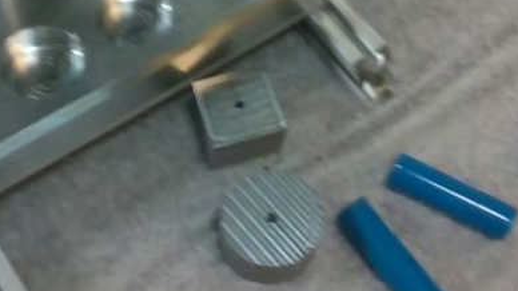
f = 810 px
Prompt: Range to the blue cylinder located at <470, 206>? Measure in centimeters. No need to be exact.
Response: 41 centimeters, roughly.

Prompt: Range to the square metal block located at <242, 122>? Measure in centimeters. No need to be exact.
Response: 41 centimeters, roughly.

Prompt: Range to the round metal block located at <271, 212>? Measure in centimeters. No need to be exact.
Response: 39 centimeters, roughly.

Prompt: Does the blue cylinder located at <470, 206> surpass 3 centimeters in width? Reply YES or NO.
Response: NO

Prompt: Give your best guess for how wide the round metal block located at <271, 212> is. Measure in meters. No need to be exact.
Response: Around 0.05 meters across.

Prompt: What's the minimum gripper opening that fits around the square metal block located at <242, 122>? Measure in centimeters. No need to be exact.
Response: I'd put it at 4 centimeters.

